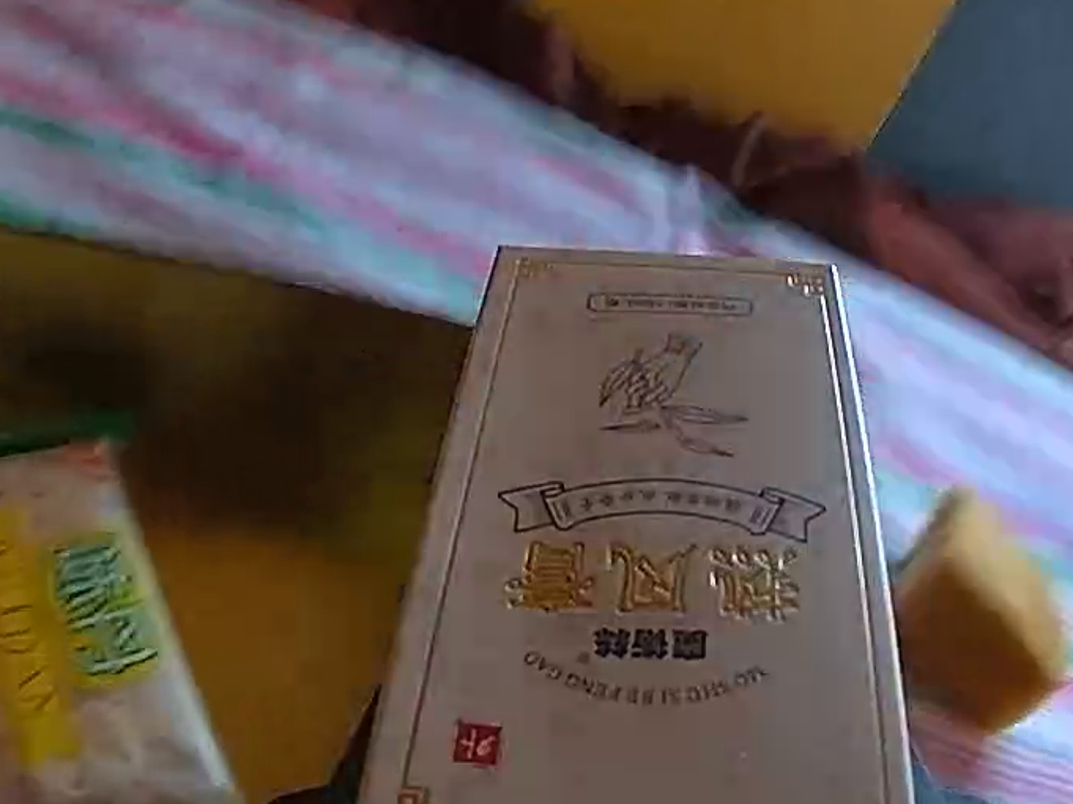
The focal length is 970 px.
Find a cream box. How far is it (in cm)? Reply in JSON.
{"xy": [635, 790], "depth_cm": 8.5}
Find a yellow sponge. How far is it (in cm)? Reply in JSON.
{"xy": [977, 618], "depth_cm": 27.0}
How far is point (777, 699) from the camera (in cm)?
9.2
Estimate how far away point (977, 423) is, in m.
0.43
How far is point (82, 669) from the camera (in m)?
0.16
